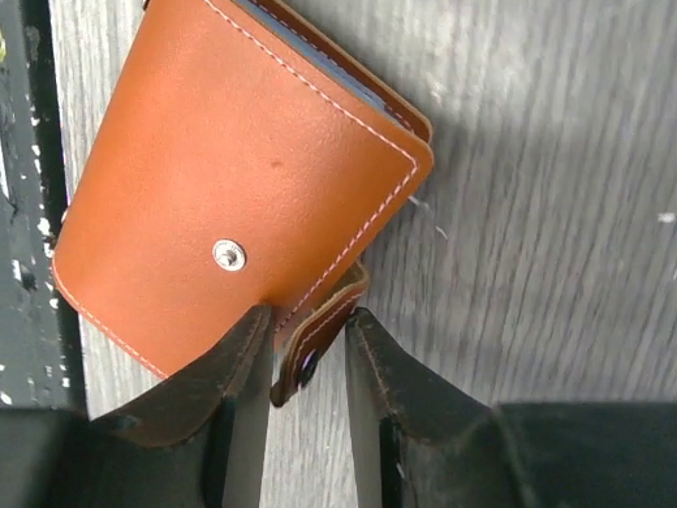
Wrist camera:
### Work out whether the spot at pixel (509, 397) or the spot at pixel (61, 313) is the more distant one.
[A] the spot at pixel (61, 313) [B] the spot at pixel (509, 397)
[A] the spot at pixel (61, 313)

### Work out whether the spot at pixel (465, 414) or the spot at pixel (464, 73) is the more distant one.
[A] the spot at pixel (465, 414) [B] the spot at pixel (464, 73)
[B] the spot at pixel (464, 73)

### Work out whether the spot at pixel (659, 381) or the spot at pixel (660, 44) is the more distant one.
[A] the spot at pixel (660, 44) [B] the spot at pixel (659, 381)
[B] the spot at pixel (659, 381)

